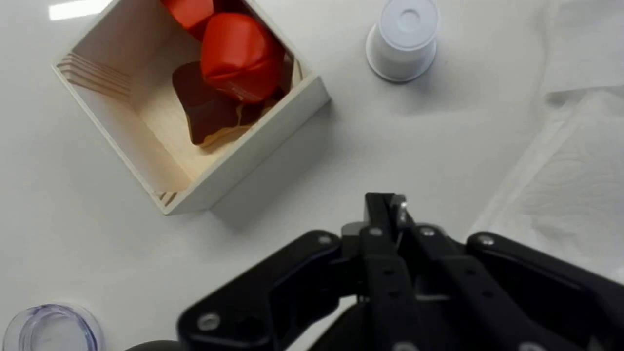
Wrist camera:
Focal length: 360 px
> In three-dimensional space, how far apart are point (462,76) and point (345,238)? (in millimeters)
183 mm
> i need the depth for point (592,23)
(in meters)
0.230 m
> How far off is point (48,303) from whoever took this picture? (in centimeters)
30.7 cm
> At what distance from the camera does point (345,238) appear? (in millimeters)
133 mm
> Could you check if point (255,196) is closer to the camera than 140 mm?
no
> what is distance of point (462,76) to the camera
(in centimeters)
25.7 cm
